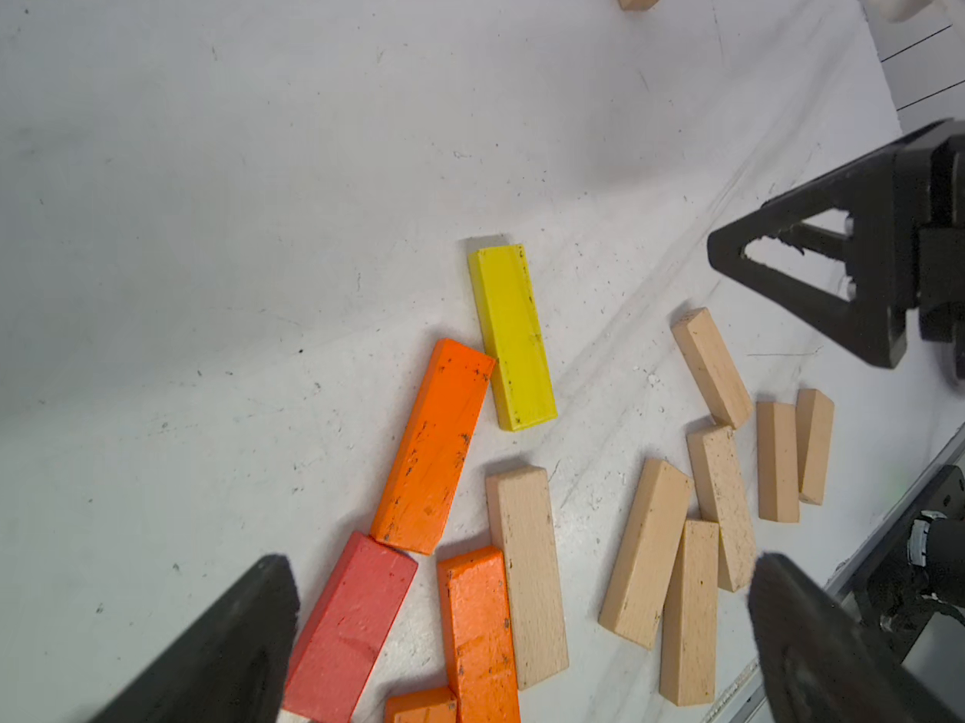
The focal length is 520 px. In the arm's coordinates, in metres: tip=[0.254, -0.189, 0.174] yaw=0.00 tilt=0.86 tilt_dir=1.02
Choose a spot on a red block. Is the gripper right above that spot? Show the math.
Red block: pixel (340, 642)
Going straight down, the gripper lands at: (327, 486)
Offset right in the picture: about 0.007 m
Offset up in the picture: about -0.054 m
Picture right, in the arm's axes = (cos(yaw), sin(yaw)) = (cos(0.00), sin(0.00)) = (1.000, 0.000)
Picture up, in the arm's axes = (-sin(yaw), cos(yaw)) = (0.000, 1.000)
Move = offset right * picture right + offset up * picture up = 0.007 * (1.000, 0.000) + (-0.054) * (0.000, 1.000) = (0.007, -0.054) m
New position = tip + move = (0.254, -0.189) + (0.007, -0.054) = (0.261, -0.243) m
Length of the move = sqrt(0.007^2 + (-0.054)^2) = 0.054 m
Lined up (within 0.02 m)? 0.054 >= 0.02, so no
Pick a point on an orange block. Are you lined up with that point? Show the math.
Orange block: pixel (421, 485)
Going straight down, the gripper lands at: (327, 486)
Offset right in the picture: about 0.038 m
Offset up in the picture: about -0.001 m
Picture right, in the arm's axes = (cos(yaw), sin(yaw)) = (cos(0.00), sin(0.00)) = (1.000, 0.000)
Picture up, in the arm's axes = (-sin(yaw), cos(yaw)) = (0.000, 1.000)
Move = offset right * picture right + offset up * picture up = 0.038 * (1.000, 0.000) + (-0.001) * (0.000, 1.000) = (0.038, -0.001) m
New position = tip + move = (0.254, -0.189) + (0.038, -0.001) = (0.292, -0.190) m
Length of the move = sqrt(0.038^2 + (-0.001)^2) = 0.038 m
Lined up (within 0.02 m)? 0.038 >= 0.02, so no
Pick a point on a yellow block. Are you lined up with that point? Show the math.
Yellow block: pixel (498, 265)
Going straight down, the gripper lands at: (327, 486)
Offset right in the picture: about 0.076 m
Offset up in the picture: about 0.099 m
Picture right, in the arm's axes = (cos(yaw), sin(yaw)) = (cos(0.00), sin(0.00)) = (1.000, 0.000)
Picture up, in the arm's axes = (-sin(yaw), cos(yaw)) = (0.000, 1.000)
Move = offset right * picture right + offset up * picture up = 0.076 * (1.000, 0.000) + 0.099 * (0.000, 1.000) = (0.076, 0.099) m
New position = tip + move = (0.254, -0.189) + (0.076, 0.099) = (0.330, -0.090) m
Length of the move = sqrt(0.076^2 + 0.099^2) = 0.125 m
Lined up (within 0.02 m)? 0.125 >= 0.02, so no
